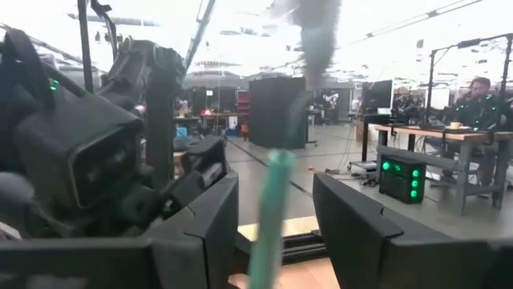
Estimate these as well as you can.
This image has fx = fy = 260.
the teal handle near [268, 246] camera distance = 11.2 cm
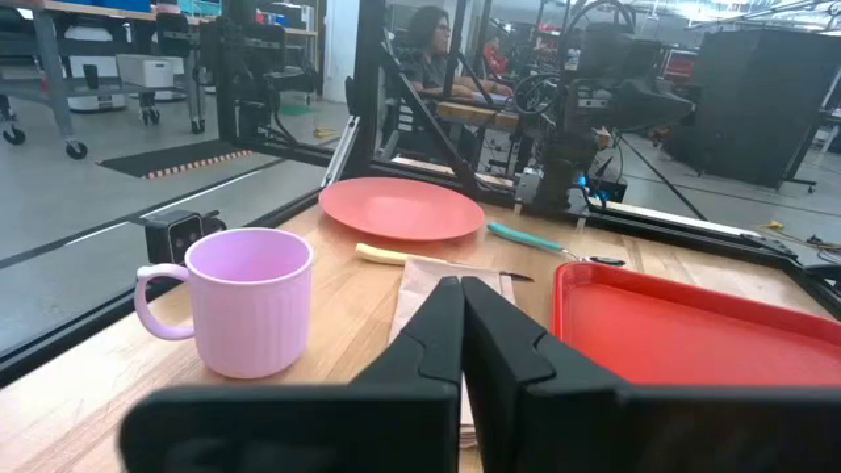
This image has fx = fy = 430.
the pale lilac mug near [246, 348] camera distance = 29.6 cm
